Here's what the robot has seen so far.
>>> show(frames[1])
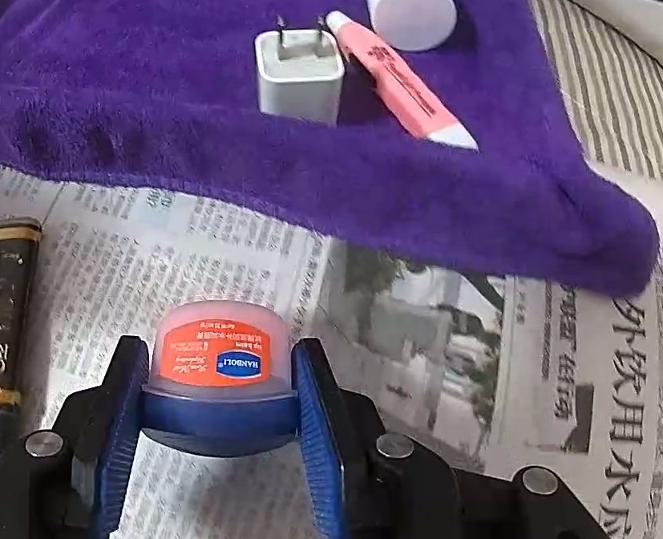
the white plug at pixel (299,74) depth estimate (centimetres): 14.6
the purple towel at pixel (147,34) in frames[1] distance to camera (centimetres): 18.8
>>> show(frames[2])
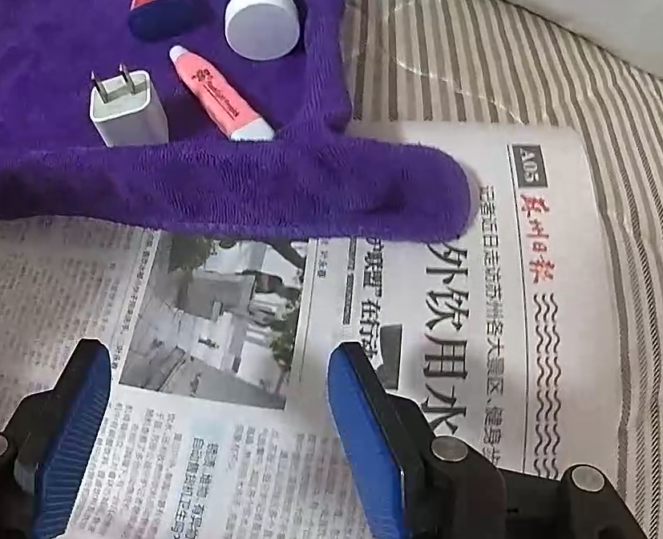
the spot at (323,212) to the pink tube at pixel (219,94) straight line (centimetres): 7.6
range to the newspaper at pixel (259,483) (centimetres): 14.5
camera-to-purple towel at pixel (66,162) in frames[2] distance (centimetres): 16.2
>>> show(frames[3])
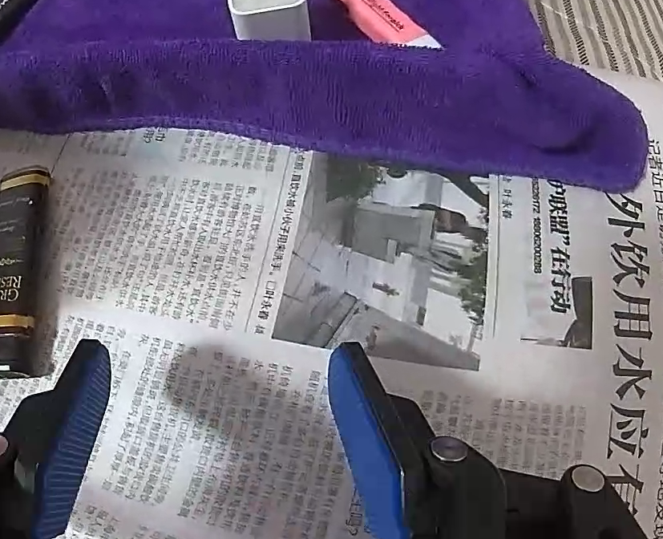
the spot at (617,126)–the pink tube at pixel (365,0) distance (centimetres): 10.3
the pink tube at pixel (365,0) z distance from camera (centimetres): 16.9
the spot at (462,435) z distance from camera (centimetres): 12.7
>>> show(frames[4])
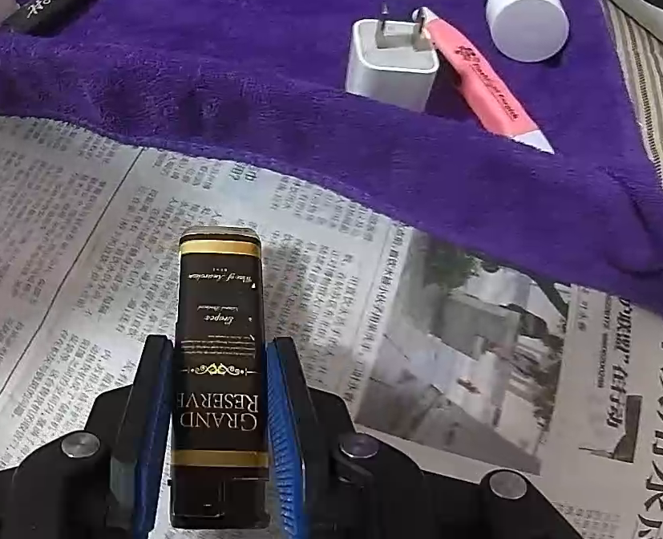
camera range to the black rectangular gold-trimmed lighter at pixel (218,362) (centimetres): 11.7
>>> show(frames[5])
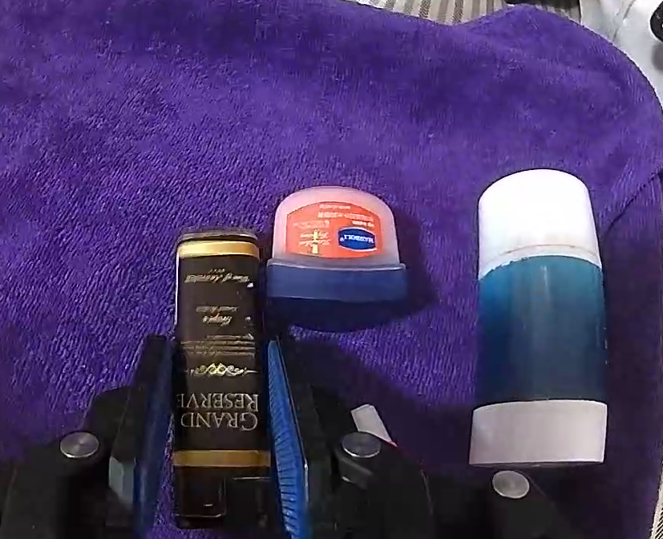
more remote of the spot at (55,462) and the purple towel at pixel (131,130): purple towel at pixel (131,130)
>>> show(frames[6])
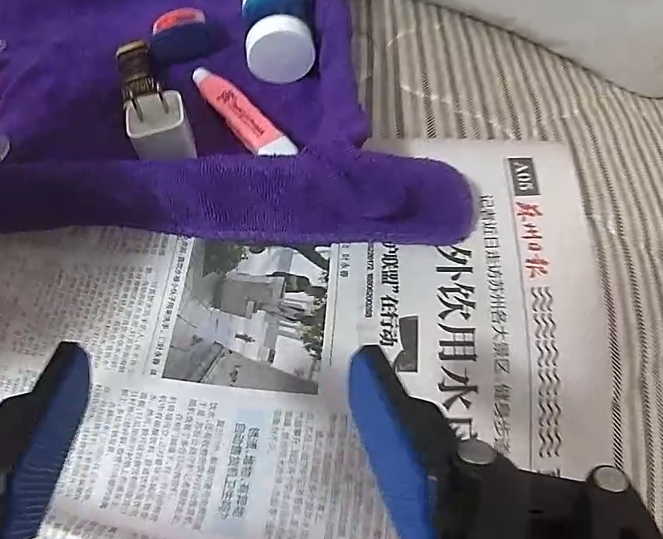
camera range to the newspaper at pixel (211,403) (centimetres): 17.5
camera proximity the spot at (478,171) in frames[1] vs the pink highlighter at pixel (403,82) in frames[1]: spot at (478,171) in frames[1]
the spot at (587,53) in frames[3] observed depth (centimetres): 17.9
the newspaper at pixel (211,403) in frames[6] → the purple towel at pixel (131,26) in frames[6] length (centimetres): 26.1
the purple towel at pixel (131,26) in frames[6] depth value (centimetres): 28.8
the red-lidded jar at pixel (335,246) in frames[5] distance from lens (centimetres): 12.3
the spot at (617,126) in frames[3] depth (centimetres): 13.6
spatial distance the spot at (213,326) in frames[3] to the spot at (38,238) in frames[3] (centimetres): 7.1
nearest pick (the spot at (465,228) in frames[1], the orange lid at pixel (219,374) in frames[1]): orange lid at pixel (219,374) in frames[1]
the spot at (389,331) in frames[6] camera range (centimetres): 18.8
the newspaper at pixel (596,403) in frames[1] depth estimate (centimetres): 14.1
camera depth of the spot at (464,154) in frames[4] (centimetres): 13.1
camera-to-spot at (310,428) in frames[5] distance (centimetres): 8.9
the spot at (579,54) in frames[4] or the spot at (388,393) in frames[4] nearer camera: spot at (388,393) in frames[4]
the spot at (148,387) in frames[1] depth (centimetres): 10.3
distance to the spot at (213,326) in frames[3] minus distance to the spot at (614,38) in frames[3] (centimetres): -4.5
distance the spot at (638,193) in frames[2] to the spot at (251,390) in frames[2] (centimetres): 18.5
